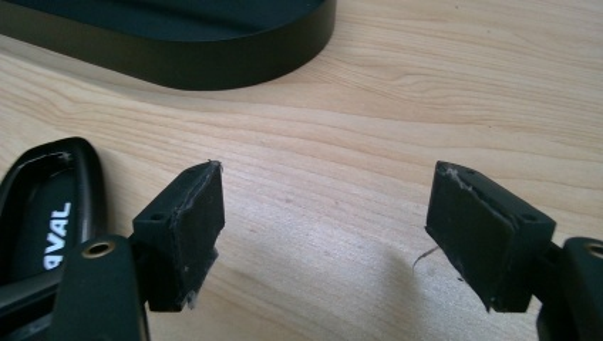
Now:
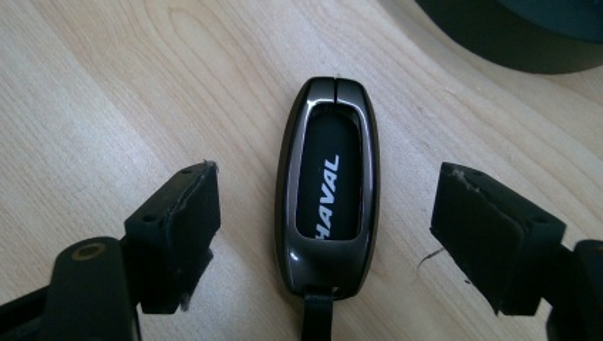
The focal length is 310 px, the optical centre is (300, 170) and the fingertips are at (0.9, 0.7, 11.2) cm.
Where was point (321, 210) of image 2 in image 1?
[47, 260]
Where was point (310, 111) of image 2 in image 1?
[18, 173]
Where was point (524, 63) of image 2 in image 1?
[240, 79]
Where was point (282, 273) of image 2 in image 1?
out of view
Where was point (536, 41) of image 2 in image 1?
[216, 52]
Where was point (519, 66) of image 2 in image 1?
[242, 83]
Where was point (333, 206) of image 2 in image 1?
[63, 251]
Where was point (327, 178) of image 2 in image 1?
[55, 226]
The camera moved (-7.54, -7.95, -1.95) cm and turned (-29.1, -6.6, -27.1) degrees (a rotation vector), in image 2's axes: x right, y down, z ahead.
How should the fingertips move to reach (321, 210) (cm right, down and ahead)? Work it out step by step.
Match in image 1: (47, 260)
Lens distortion: small
Corrected for the turn = (47, 260) rotated by (29.1, 6.6, 27.1) degrees = (109, -14)
Disparity in y = -14 - 210 = -224 px
Pixels from centre = -14 - 170 = -184 px
Depth = (focal length * move down - pixels from centre * move ahead) / disparity = (310 * (-7.95) - (-184) * (-1.95)) / (-224) = (-2464.5 - 358.8) / (-224) = -2823.3 / (-224) = 12.6 cm
Right of the camera = (x - centre x) * depth / focal length = (321 - 300) * 12.6 / 310 = 0.9 cm
Down from the camera = (y - centre y) * depth / focal length = (210 - 170) * 12.6 / 310 = 1.6 cm
Offset = (right, down, depth) - fingertips = (0.9, 1.6, 12.6) - (0.9, 0.7, 11.2) = (0.0, 0.9, 1.4) cm
Is that point where the fingertips would close? maybe
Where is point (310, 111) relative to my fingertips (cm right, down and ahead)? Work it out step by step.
Match in image 1: (18, 173)
Lens distortion: small
Corrected for the turn = (18, 173) rotated by (29.1, 6.6, 27.1) degrees = (89, -136)
Disparity in y = -136 - 111 = -247 px
Pixels from centre = -136 - 170 = -306 px
Depth = (focal length * move down - pixels from centre * move ahead) / disparity = (310 * (-7.95) - (-306) * (-1.95)) / (-247) = (-2464.5 - 596.7) / (-247) = -3061.2 / (-247) = 12.4 cm
Right of the camera = (x - centre x) * depth / focal length = (310 - 300) * 12.4 / 310 = 0.4 cm
Down from the camera = (y - centre y) * depth / focal length = (111 - 170) * 12.4 / 310 = -2.4 cm
Offset = (right, down, depth) - fingertips = (0.4, -2.4, 12.4) - (0.9, 0.7, 11.2) = (-0.5, -3.1, 1.2) cm
Is that point where the fingertips would close? no
